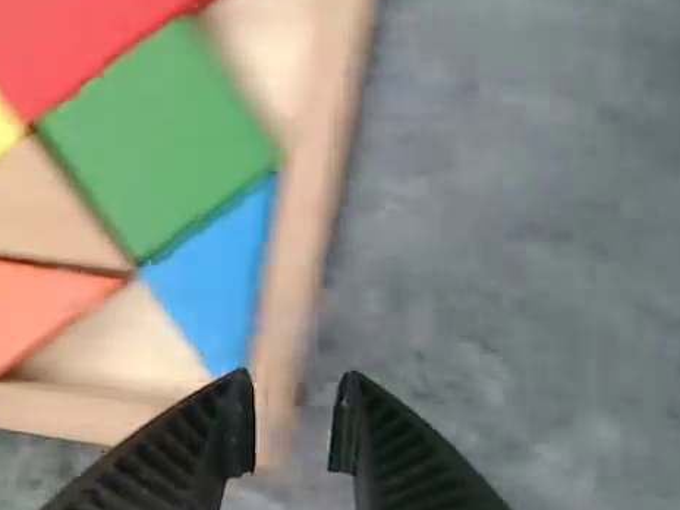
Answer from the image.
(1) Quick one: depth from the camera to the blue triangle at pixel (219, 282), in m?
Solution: About 0.148 m.
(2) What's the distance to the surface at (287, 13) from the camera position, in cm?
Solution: About 14.9 cm.
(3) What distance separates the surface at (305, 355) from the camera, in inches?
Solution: About 6.0 in.
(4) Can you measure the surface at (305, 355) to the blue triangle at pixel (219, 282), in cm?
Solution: About 2.6 cm.
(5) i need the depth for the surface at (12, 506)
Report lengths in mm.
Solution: About 154 mm.
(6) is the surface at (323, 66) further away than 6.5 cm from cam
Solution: Yep.
